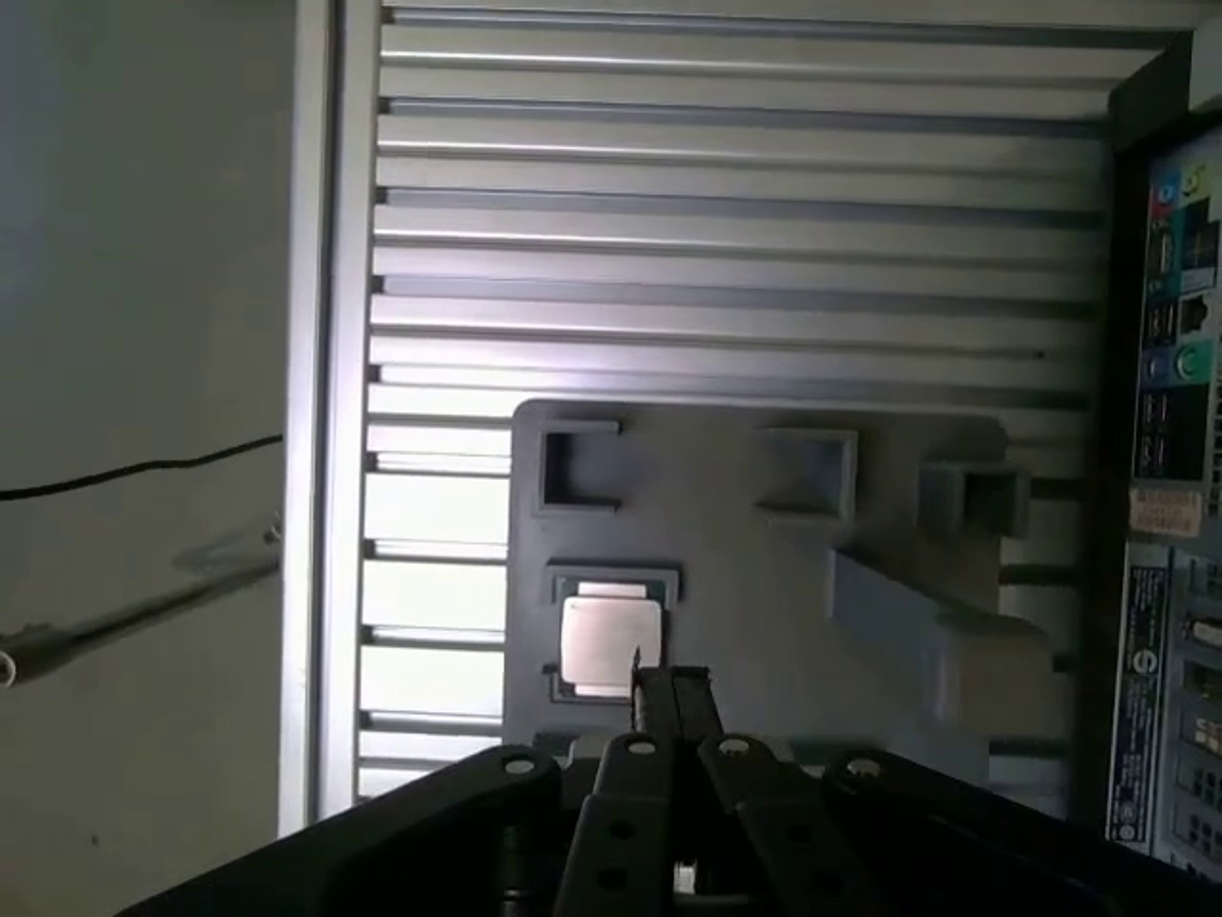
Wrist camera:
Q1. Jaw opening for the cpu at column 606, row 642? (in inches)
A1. Approximately 1.7 in

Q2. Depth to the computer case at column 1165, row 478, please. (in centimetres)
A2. Approximately 29.6 cm

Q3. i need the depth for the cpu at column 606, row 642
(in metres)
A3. Approximately 0.320 m

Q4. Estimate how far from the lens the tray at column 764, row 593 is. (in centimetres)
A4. Approximately 33.3 cm

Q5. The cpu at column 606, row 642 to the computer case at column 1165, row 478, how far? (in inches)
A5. Approximately 9.2 in

